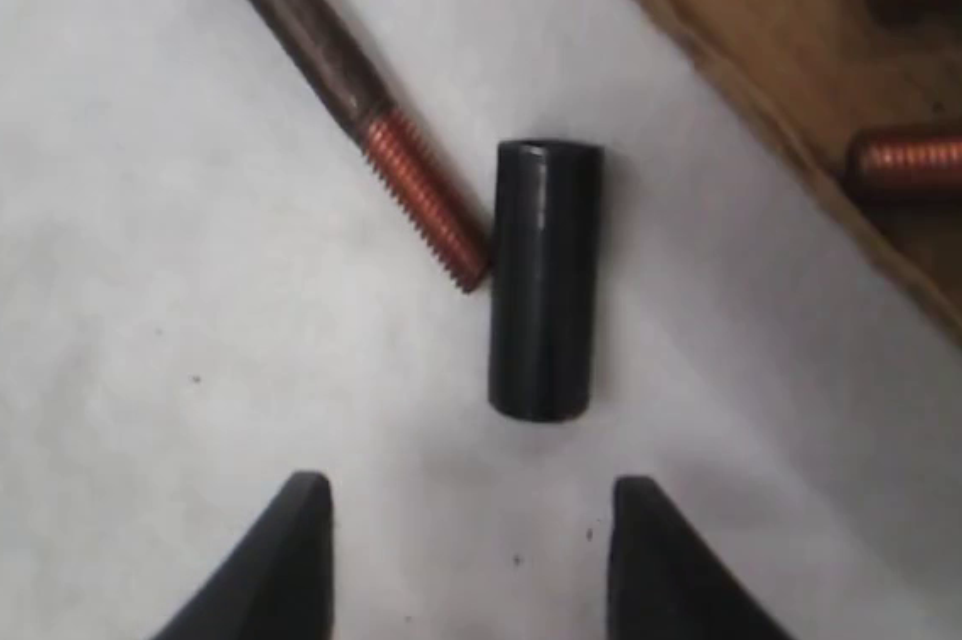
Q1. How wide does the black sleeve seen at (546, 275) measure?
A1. About 1.6 centimetres.

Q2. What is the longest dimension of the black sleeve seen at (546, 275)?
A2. About 4.2 centimetres.

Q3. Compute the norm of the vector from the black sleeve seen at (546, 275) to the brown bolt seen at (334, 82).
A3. About 4.6 centimetres.

